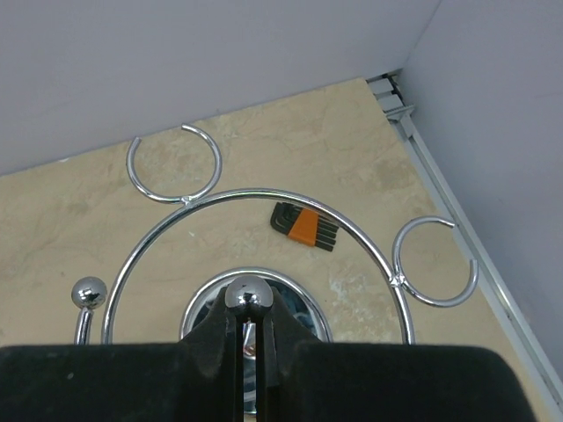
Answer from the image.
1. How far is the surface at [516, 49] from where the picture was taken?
38.9 cm
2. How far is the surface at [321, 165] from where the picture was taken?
47.7 cm
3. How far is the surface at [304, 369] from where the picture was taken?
3.4 cm
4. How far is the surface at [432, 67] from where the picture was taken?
50.6 cm
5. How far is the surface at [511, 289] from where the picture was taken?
47.9 cm
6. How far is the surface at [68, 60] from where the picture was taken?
33.7 cm
